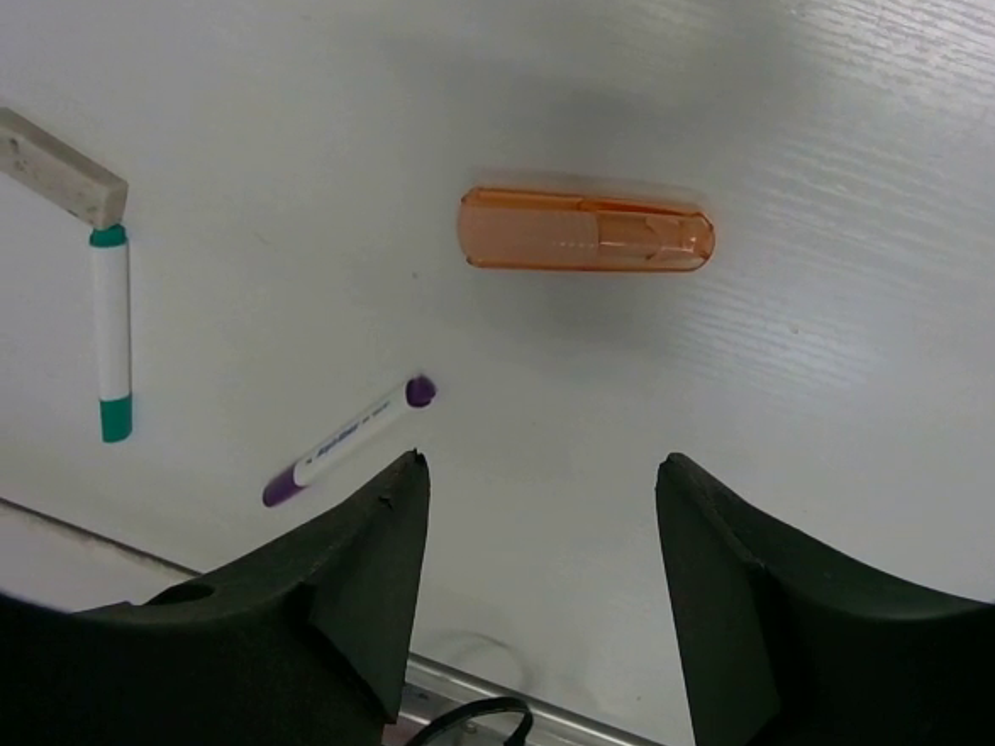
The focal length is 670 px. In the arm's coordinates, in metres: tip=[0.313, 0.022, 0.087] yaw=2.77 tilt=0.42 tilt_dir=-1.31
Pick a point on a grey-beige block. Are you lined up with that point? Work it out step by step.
Grey-beige block: pixel (60, 167)
Spot straight below the gripper: (618, 288)
Error right in the image ≈ -0.216 m
Error up in the image ≈ 0.034 m
Image right, in the arm's axes = (cos(yaw), sin(yaw)) = (cos(2.77), sin(2.77)) = (-0.932, 0.363)
Image up, in the arm's axes = (-sin(yaw), cos(yaw)) = (-0.363, -0.932)
Move = error right × image right + error up × image up = -0.216 × (-0.932, 0.363) + 0.034 × (-0.363, -0.932) = (0.189, -0.110) m
New position = tip + move = (0.313, 0.022) + (0.189, -0.110) = (0.502, -0.088) m
Distance to move = √(0.189² + (-0.110)²) = 0.219 m
Lined up (within 0.02 m)? 0.219 ≥ 0.02, so no
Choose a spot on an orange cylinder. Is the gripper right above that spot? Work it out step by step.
Orange cylinder: pixel (585, 229)
Spot straight below the gripper: (618, 288)
Error right in the image ≈ -0.009 m
Error up in the image ≈ 0.024 m
Image right, in the arm's axes = (cos(yaw), sin(yaw)) = (cos(2.77), sin(2.77)) = (-0.932, 0.363)
Image up, in the arm's axes = (-sin(yaw), cos(yaw)) = (-0.363, -0.932)
Move = error right × image right + error up × image up = -0.009 × (-0.932, 0.363) + 0.024 × (-0.363, -0.932) = (0.000, -0.026) m
New position = tip + move = (0.313, 0.022) + (0.000, -0.026) = (0.313, -0.004) m
Distance to move = √(0.000² + (-0.026)²) = 0.026 m
Lined up (within 0.02 m)? 0.026 ≥ 0.02, so no
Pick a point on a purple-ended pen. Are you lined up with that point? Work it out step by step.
Purple-ended pen: pixel (348, 441)
Spot straight below the gripper: (618, 288)
Error right in the image ≈ -0.116 m
Error up in the image ≈ -0.084 m
Image right, in the arm's axes = (cos(yaw), sin(yaw)) = (cos(2.77), sin(2.77)) = (-0.932, 0.363)
Image up, in the arm's axes = (-sin(yaw), cos(yaw)) = (-0.363, -0.932)
Move = error right × image right + error up × image up = -0.116 × (-0.932, 0.363) + (-0.084) × (-0.363, -0.932) = (0.139, 0.036) m
New position = tip + move = (0.313, 0.022) + (0.139, 0.036) = (0.452, 0.058) m
Distance to move = √(0.139² + 0.036²) = 0.144 m
Lined up (within 0.02 m)? 0.144 ≥ 0.02, so no
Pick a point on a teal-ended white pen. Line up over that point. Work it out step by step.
Teal-ended white pen: pixel (111, 336)
Spot straight below the gripper: (618, 288)
Error right in the image ≈ -0.229 m
Error up in the image ≈ -0.044 m
Image right, in the arm's axes = (cos(yaw), sin(yaw)) = (cos(2.77), sin(2.77)) = (-0.932, 0.363)
Image up, in the arm's axes = (-sin(yaw), cos(yaw)) = (-0.363, -0.932)
Move = error right × image right + error up × image up = -0.229 × (-0.932, 0.363) + (-0.044) × (-0.363, -0.932) = (0.229, -0.042) m
New position = tip + move = (0.313, 0.022) + (0.229, -0.042) = (0.542, -0.020) m
Distance to move = √(0.229² + (-0.042)²) = 0.233 m
Lined up already (within 0.02 m)? 0.233 ≥ 0.02, so no
